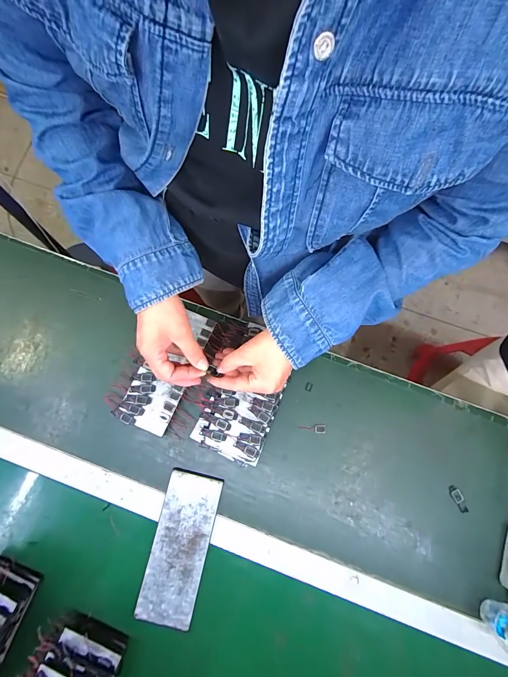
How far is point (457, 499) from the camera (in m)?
0.50
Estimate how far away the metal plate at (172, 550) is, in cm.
47.7
